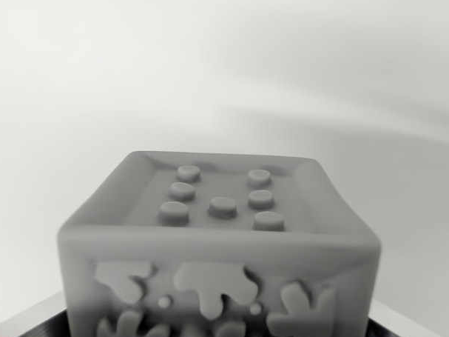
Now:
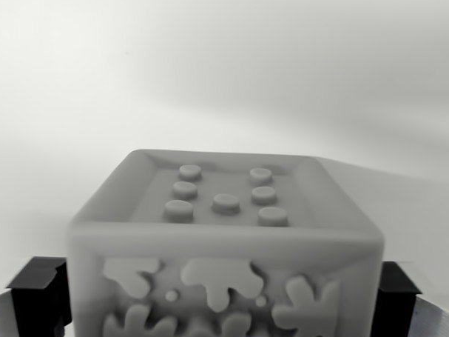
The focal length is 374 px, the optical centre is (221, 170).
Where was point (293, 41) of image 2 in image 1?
[266, 65]
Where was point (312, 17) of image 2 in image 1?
[275, 54]
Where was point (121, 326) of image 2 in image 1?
moved
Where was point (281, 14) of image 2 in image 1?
[260, 53]
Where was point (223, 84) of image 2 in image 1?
[233, 85]
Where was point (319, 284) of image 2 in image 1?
moved
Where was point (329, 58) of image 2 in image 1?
[283, 73]
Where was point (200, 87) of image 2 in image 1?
[222, 87]
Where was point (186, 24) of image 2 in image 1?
[216, 58]
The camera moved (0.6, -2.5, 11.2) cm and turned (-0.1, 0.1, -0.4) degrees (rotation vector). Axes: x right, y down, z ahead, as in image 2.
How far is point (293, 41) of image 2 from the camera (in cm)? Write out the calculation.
Same point in image 1: (266, 65)
Lens distortion: small
With the camera's turn undone = (266, 65) rotated by (0.1, -0.1, 0.4) degrees = (266, 65)
Parallax in x = 266 - 293 = -27 px
Pixels from centre = 266 - 221 = 45 px
Depth = (focal length × move right - pixels from centre × move ahead) / parallax = (374 × 0.6 - 45 × 11.2) / (-27) = (224.4 - 504) / (-27) = -279.6 / (-27) = 10.4 cm
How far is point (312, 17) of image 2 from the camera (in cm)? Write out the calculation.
Same point in image 1: (275, 54)
Lens distortion: small
With the camera's turn undone = (275, 54) rotated by (0.1, -0.1, 0.4) degrees = (275, 54)
Parallax in x = 275 - 312 = -37 px
Pixels from centre = 275 - 221 = 54 px
Depth = (focal length × move right - pixels from centre × move ahead) / parallax = (374 × 0.6 - 54 × 11.2) / (-37) = (224.4 - 604.8) / (-37) = -380.4 / (-37) = 10.3 cm
